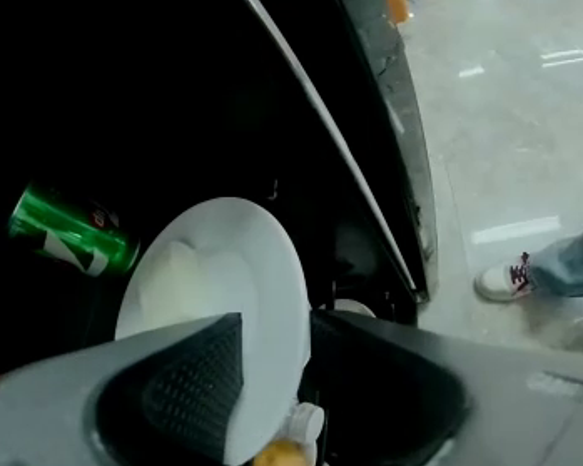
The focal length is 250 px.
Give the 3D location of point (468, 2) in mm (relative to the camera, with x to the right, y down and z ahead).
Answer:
(1063, -1251, 929)

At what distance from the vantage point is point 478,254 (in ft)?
2.062

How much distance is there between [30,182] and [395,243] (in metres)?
0.349

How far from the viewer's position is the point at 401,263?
35.7cm

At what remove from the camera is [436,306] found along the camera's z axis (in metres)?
0.638

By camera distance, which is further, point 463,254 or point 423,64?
point 423,64

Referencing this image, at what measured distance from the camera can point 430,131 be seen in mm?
823

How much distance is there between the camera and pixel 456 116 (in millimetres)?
788

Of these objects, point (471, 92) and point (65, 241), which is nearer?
point (65, 241)

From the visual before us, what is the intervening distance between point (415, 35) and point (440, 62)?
0.296m

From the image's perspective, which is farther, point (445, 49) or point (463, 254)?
point (445, 49)

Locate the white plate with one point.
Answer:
[212,279]

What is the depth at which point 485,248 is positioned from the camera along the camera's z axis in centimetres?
62.5

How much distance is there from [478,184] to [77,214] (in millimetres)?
924

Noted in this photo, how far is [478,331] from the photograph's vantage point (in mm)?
566

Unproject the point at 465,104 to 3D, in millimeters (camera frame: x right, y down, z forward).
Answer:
(670, -459, 785)

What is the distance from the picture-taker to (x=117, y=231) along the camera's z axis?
0.601ft

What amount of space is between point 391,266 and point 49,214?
1.285 feet
